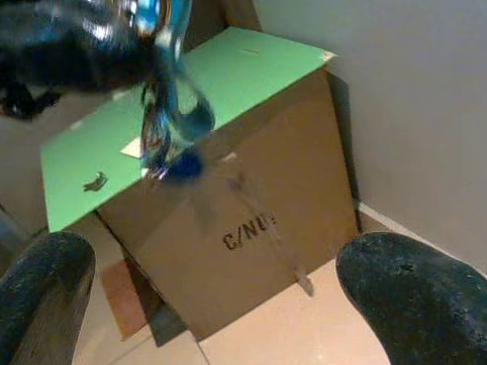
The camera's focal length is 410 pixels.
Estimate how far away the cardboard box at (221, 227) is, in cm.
87.5
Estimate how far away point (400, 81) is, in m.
0.647
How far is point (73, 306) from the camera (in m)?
0.088
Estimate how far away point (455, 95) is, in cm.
57.1
